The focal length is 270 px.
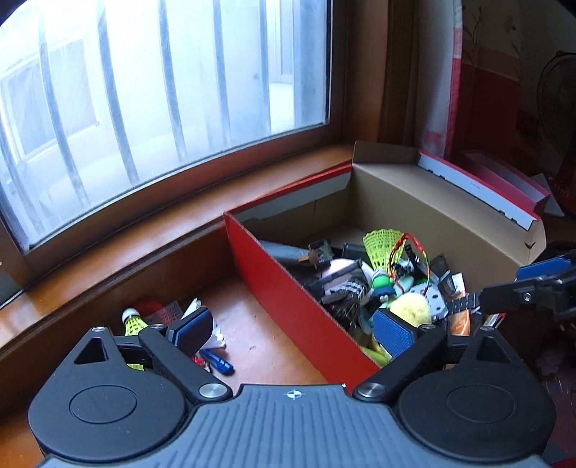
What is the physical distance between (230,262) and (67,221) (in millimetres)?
266

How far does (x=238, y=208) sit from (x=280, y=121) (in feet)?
0.916

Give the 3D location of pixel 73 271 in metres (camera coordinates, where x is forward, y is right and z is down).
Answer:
(0.277, -0.304, 0.035)

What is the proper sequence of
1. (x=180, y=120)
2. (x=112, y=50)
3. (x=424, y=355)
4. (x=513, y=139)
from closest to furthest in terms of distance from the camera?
(x=424, y=355) → (x=112, y=50) → (x=180, y=120) → (x=513, y=139)

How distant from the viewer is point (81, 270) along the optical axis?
279 mm

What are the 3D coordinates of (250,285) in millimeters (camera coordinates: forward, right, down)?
(364, -60, 53)

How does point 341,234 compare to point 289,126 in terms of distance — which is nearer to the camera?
point 341,234

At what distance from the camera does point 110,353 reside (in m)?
0.067

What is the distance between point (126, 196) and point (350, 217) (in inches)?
15.14

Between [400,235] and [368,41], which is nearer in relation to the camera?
[400,235]

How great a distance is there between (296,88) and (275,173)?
212mm

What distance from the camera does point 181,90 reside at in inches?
14.38

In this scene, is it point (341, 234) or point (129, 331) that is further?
point (341, 234)

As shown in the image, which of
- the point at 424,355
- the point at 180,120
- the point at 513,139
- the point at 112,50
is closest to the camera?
the point at 424,355

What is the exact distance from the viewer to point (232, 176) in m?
0.458

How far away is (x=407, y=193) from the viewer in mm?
375

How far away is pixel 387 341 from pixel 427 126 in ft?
1.960

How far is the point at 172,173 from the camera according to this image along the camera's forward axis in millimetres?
384

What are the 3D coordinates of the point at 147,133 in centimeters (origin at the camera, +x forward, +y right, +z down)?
(36.6, -24.1, -18.5)

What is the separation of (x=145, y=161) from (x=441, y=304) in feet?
1.548

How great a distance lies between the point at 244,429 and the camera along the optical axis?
0.046 m

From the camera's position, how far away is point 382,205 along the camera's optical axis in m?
0.423

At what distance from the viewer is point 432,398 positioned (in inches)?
2.03
